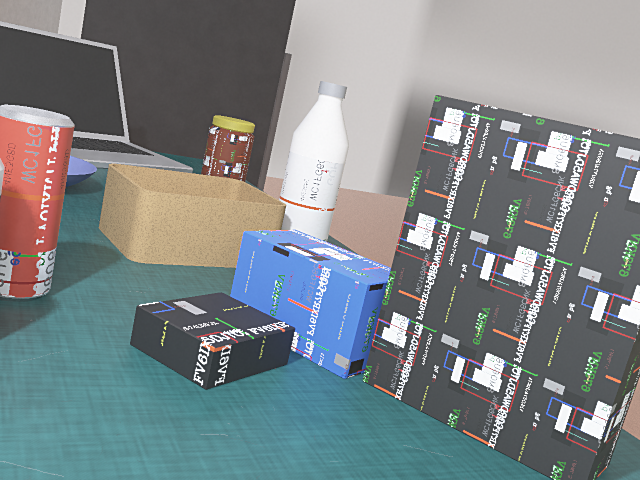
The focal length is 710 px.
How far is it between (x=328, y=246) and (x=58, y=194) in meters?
0.21

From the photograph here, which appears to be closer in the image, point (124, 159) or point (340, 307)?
point (340, 307)

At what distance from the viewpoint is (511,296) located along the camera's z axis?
1.432 feet

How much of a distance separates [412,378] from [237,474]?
0.540 ft

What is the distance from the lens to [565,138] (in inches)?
16.26

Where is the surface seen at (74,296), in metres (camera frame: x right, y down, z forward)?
(-0.188, 0.043, 0.541)

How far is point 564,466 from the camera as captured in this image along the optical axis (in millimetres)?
421

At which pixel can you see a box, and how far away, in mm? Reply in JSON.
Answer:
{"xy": [211, 338], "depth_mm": 444}

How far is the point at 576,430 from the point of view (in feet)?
1.36

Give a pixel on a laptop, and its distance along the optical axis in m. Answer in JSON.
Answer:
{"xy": [74, 93], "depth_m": 1.267}

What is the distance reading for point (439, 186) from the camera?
46.3 cm

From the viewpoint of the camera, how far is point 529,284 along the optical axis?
0.43m

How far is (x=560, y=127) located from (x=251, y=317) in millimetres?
239

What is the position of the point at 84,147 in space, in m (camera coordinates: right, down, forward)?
(-0.383, -0.150, 1.149)

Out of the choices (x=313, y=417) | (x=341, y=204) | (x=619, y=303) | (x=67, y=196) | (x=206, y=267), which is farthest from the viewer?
(x=341, y=204)

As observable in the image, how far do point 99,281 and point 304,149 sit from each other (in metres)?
0.27

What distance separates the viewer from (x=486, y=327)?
44.7 centimetres

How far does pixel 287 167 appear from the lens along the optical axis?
2.536ft

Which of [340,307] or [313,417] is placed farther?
[340,307]
